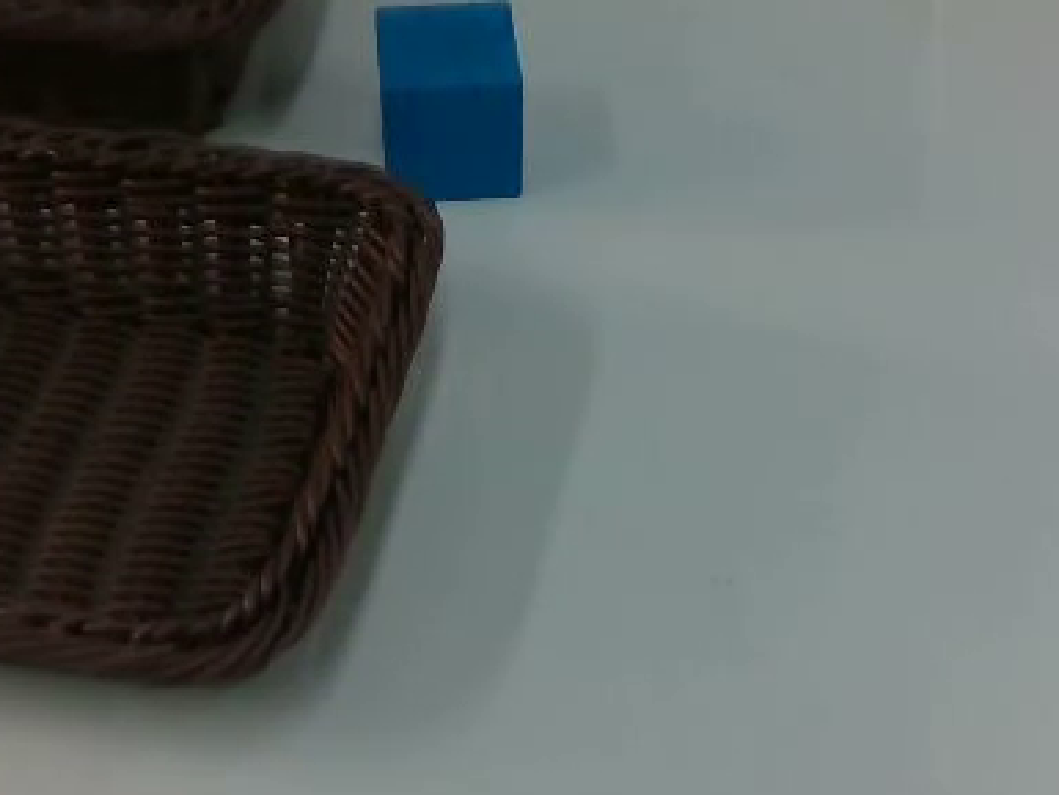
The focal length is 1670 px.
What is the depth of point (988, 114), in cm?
63.8
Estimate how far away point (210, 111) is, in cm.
61.2
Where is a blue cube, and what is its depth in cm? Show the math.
Position in the image: (449, 59)
Edges: (447, 7), (455, 199)
Size in pixels = √((455 - 447)² + (199 - 7)²) = 192 px
Actual size ≈ 6.6 cm
Depth = focal length · actual size / size in pixels = 1670 · 6.6 / 192 = 57.4 cm
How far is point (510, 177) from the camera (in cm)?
60.2
